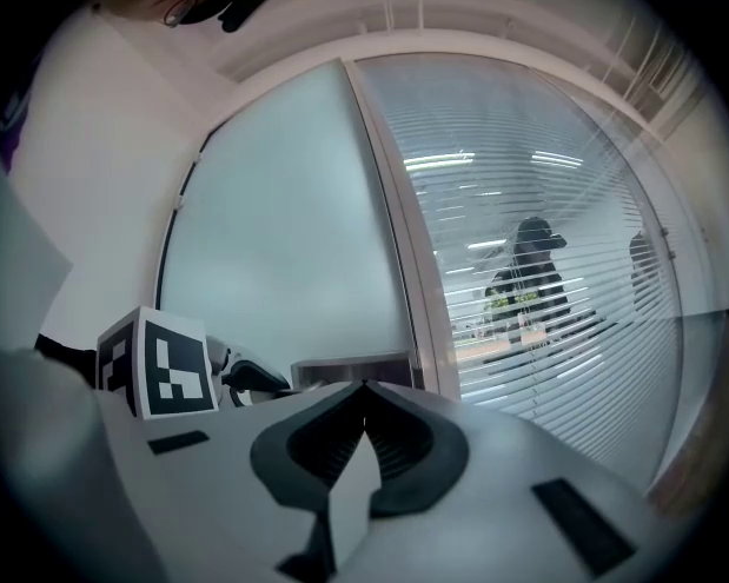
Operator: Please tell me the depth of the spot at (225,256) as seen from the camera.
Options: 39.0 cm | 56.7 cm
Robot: 39.0 cm
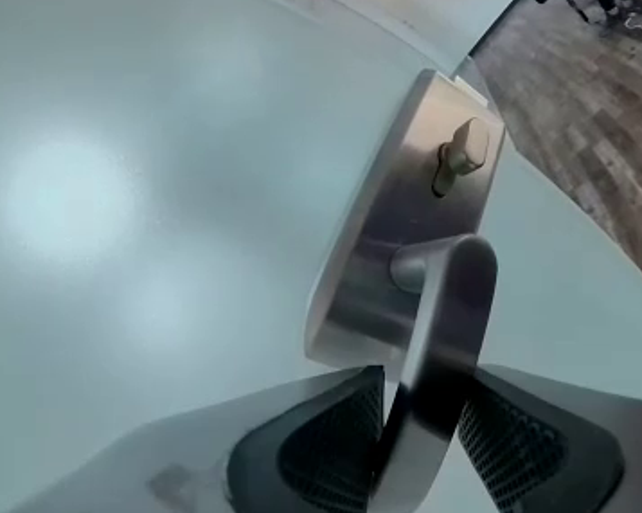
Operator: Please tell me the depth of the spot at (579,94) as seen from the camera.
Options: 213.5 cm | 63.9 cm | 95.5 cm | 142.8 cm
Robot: 95.5 cm
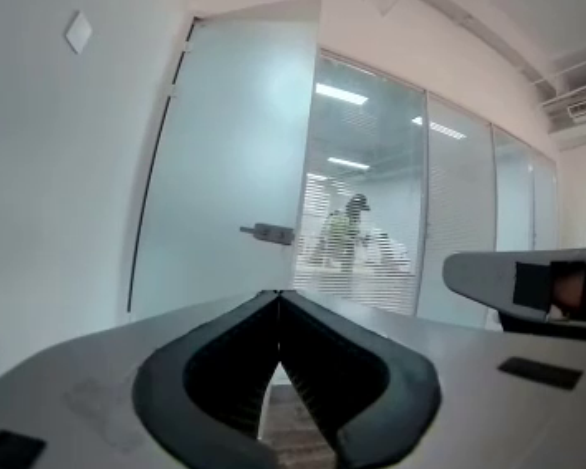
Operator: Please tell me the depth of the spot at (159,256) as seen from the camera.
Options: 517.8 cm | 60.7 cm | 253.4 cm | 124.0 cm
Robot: 124.0 cm
